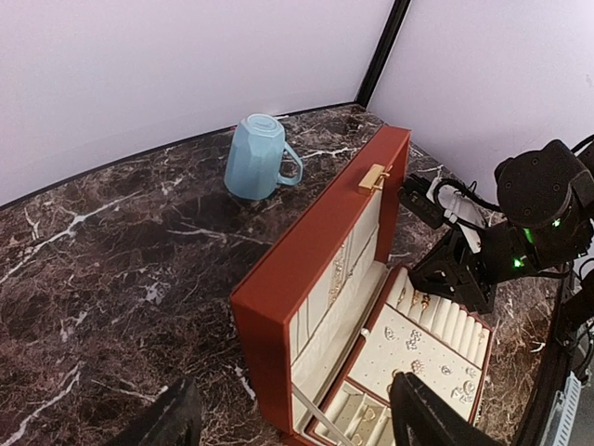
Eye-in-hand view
Pick the one farther from the gripper's fingertips: the lid seen at x=347, y=228 or the gold clasp seen at x=372, y=181?
the gold clasp
Which is true of the light-blue mug seen at x=258, y=146 compared with the lid seen at x=347, y=228: it is farther from the camera, or it is closer to the camera?
farther
Is the claw hovering to the left of the light-blue mug seen at x=258, y=146?
no
